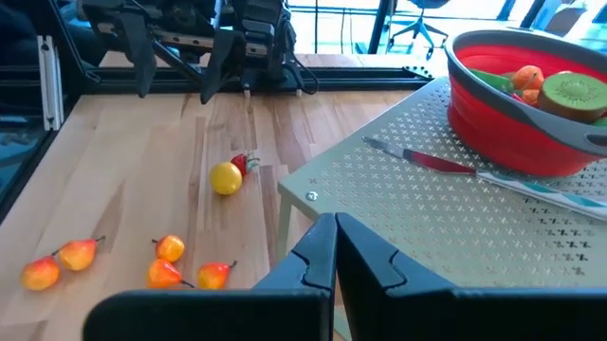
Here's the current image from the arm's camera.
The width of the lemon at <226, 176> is 4.6 centimeters.
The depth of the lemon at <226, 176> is 41.4 centimeters.
